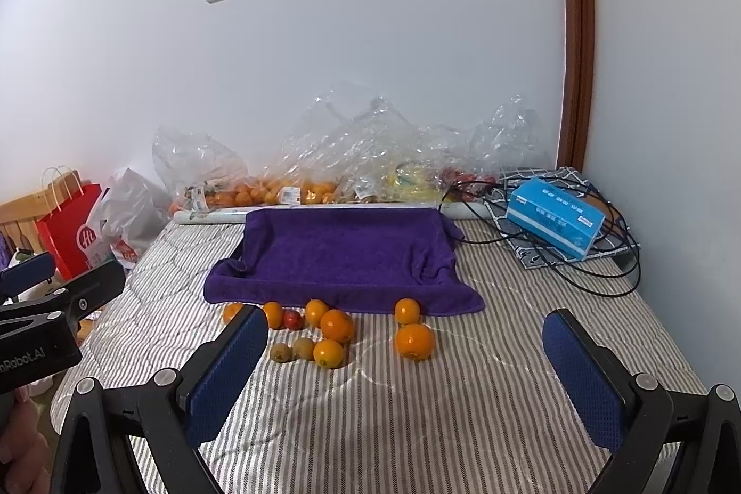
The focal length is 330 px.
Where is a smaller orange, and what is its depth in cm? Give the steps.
Position in the image: (338, 327)
Edges: (320, 320), (354, 331)
Span in pixels = √((354 − 320)² + (331 − 320)²) = 36 px
Physical span ≈ 4.1 cm
Distance = focal length × physical span ÷ span in pixels = 330 × 4.1 ÷ 36 = 37.6 cm
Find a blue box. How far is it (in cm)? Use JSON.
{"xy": [542, 209], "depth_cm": 49.3}
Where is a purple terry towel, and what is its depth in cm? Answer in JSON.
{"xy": [358, 260], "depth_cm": 50.9}
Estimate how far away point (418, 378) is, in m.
0.328
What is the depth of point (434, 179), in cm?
60.7
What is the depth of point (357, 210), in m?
0.585
